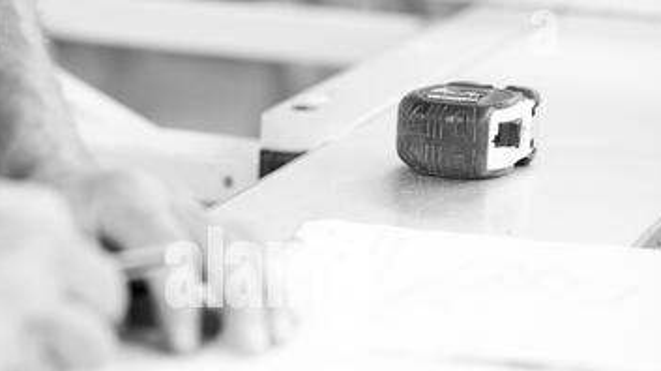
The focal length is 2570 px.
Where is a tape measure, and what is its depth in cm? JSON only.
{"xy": [467, 130], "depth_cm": 145.9}
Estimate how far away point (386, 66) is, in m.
1.833
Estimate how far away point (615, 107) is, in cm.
169.7
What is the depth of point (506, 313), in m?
1.229
